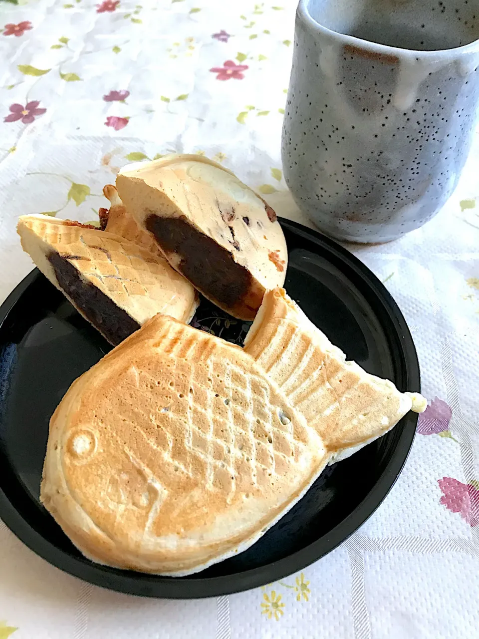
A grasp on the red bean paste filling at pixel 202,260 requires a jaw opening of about 0.7 in.
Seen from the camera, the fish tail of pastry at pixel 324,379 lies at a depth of 10.0 in.
